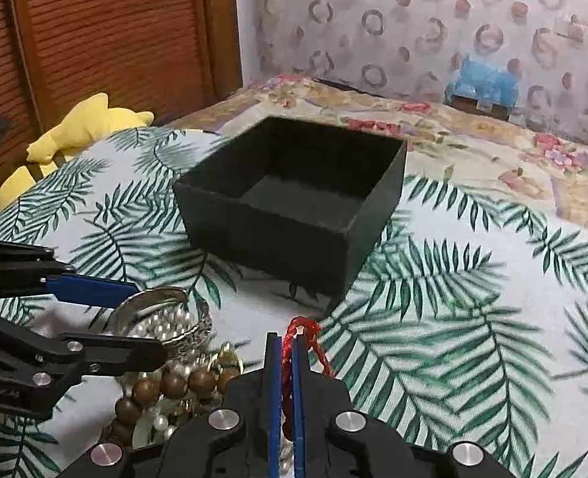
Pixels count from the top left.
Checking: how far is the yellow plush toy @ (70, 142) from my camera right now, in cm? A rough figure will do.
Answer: Approx. 65 cm
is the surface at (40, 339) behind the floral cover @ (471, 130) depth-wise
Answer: No
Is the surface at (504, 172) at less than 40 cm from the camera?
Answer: No
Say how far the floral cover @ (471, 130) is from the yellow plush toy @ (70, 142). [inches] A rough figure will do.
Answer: Approx. 46 in
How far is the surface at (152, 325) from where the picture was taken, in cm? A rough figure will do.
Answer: Approx. 22 cm
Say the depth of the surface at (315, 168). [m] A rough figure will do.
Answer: Approx. 0.32 m
